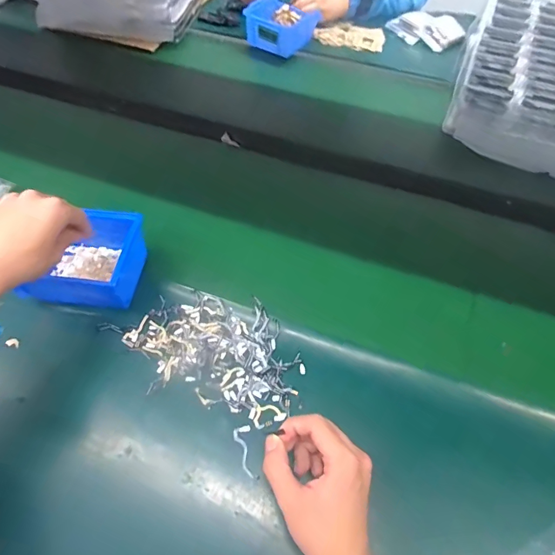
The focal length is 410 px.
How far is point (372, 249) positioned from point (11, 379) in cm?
48.2

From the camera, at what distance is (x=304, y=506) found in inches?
13.30

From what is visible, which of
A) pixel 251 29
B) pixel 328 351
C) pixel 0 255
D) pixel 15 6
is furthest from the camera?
pixel 15 6

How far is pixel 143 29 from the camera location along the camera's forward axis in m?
0.86

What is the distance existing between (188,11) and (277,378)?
84.5 cm

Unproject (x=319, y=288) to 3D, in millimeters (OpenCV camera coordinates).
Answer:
(63, 16, 601)

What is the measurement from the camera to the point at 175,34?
0.87 m

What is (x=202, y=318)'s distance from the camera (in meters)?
0.50

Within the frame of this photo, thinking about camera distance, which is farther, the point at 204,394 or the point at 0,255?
the point at 204,394

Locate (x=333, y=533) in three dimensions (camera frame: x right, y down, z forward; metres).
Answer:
(0.045, 0.206, 0.326)

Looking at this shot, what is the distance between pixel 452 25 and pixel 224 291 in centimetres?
80.8

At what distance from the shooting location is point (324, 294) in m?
0.60

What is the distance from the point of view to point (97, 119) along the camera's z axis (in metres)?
0.93

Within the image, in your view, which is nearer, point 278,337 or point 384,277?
point 278,337

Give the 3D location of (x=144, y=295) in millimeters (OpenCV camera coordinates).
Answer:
(-181, 24, 552)

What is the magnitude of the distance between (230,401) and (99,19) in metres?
0.86

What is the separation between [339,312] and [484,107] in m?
0.45

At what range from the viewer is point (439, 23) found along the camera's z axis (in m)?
0.91

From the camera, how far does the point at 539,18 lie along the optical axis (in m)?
0.85

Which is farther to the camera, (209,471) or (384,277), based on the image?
(384,277)

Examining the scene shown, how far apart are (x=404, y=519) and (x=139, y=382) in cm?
31.5

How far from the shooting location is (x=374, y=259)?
58.0 centimetres

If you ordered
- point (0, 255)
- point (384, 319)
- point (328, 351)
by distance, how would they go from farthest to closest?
1. point (384, 319)
2. point (328, 351)
3. point (0, 255)
